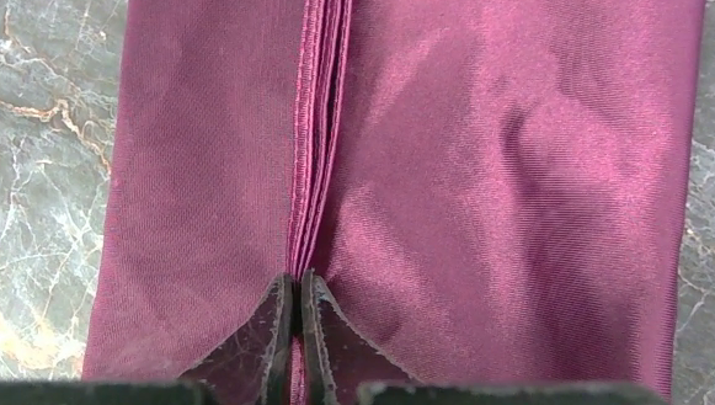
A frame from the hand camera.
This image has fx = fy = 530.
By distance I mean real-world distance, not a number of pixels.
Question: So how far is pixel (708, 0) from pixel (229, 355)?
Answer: It's about 16.2 cm.

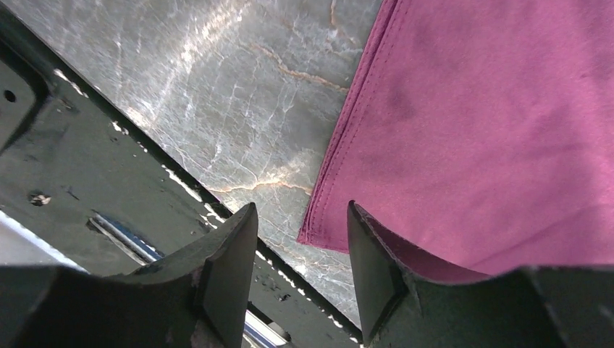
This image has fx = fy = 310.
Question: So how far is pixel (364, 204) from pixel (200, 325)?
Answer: It's about 12.5 cm.

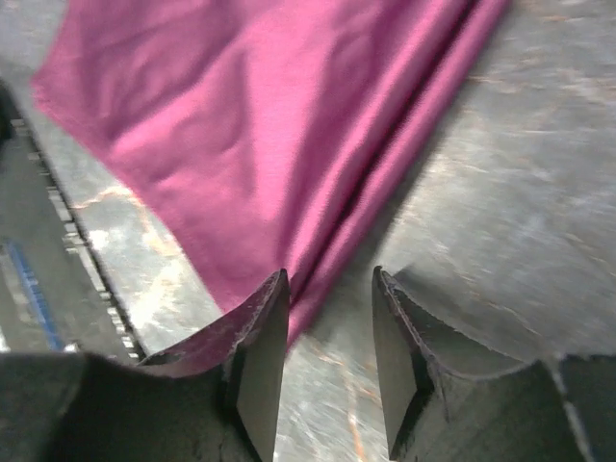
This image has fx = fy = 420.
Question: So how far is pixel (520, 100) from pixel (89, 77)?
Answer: It's about 23.4 cm.

